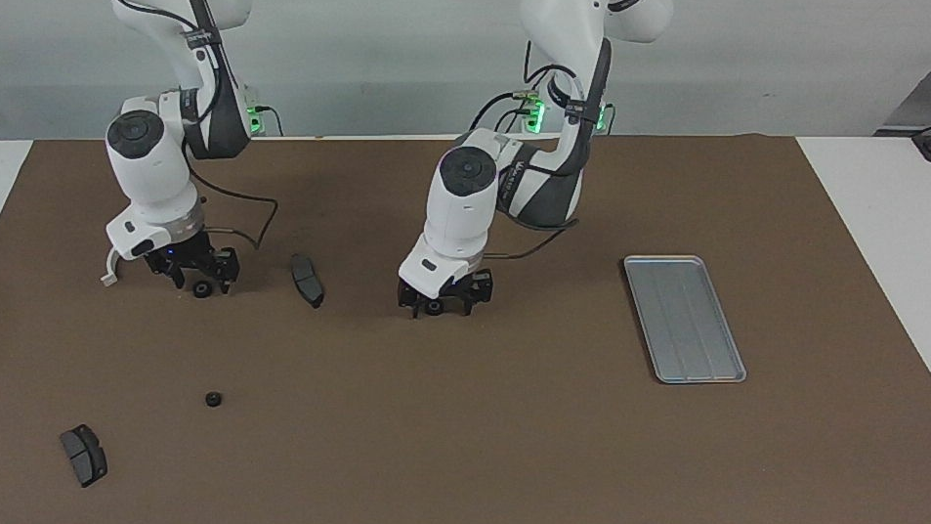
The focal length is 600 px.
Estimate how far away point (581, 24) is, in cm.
75.1
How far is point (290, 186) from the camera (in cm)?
117.0
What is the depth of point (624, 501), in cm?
83.4
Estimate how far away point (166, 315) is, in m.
0.99
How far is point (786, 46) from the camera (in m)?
1.85
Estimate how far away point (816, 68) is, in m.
1.93
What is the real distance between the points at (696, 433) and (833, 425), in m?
0.22
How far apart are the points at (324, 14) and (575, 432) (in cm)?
132.3
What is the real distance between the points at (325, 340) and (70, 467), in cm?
39.9
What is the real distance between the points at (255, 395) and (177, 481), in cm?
15.7
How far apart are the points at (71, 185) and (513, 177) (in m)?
0.87
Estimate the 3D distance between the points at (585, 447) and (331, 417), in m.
0.38
